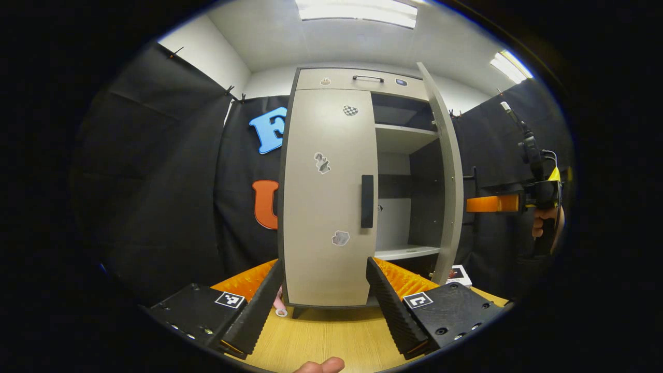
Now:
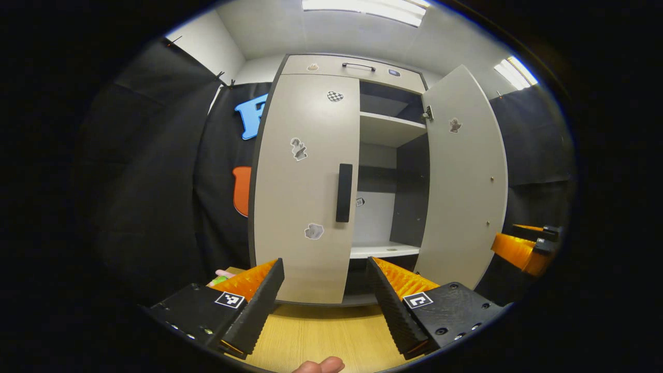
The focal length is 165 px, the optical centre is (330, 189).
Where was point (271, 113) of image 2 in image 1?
[292, 129]
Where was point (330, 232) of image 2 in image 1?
[355, 238]
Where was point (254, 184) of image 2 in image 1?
[282, 198]
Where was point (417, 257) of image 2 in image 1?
[437, 256]
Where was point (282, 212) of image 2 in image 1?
[310, 221]
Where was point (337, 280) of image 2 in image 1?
[361, 282]
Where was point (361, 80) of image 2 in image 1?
[372, 92]
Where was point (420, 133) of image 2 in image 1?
[431, 140]
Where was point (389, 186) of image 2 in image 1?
[404, 191]
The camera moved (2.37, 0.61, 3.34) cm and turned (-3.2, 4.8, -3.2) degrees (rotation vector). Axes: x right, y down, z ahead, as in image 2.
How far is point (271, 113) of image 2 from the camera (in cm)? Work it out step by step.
In image 1: (292, 129)
Lens distortion: too large to triangulate
Depth ≈ 36.5 cm
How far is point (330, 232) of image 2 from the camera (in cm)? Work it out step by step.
In image 1: (355, 238)
Lens distortion: too large to triangulate
Depth ≈ 38.3 cm
